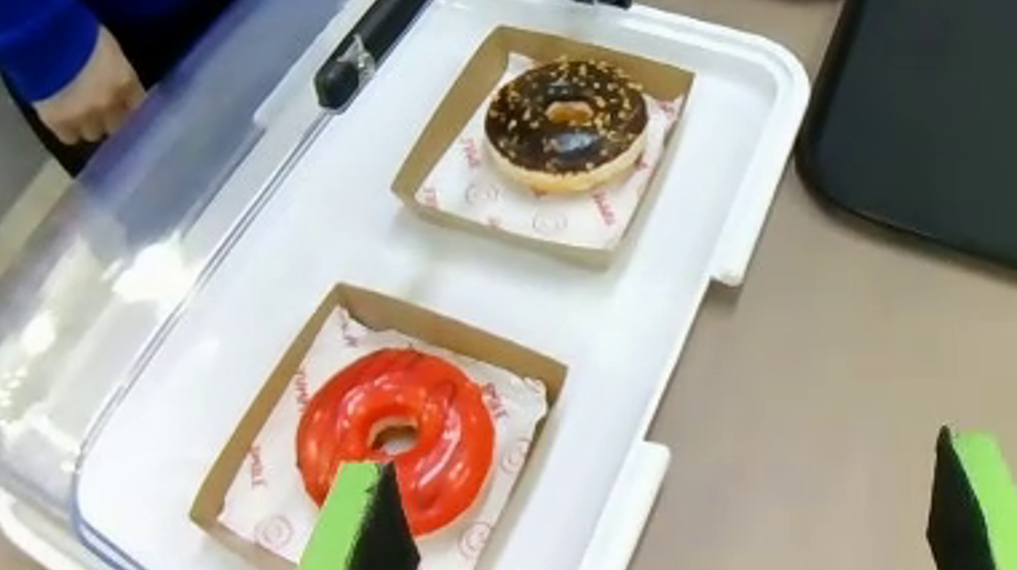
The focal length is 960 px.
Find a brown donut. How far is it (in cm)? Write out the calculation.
Location: (568, 124)
Edges: (485, 125), (646, 125)
Apparent size = 646 - 485 = 161 px
Actual size ≈ 9.3 cm
Depth = focal length · actual size / apparent size = 960 · 9.3 / 161 = 55.5 cm
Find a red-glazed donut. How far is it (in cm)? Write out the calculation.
Location: (394, 389)
Edges: (305, 408), (491, 466)
Apparent size = √((491 - 305)² + (466 - 408)²) = 195 px
Actual size ≈ 9.1 cm
Depth = focal length · actual size / apparent size = 960 · 9.1 / 195 = 44.8 cm
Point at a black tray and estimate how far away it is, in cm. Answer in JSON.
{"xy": [1007, 89], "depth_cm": 60.6}
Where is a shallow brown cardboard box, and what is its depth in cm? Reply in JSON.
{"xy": [662, 81], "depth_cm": 58.0}
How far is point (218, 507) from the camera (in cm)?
41.9
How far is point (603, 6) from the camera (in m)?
0.614
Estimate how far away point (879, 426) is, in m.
0.462
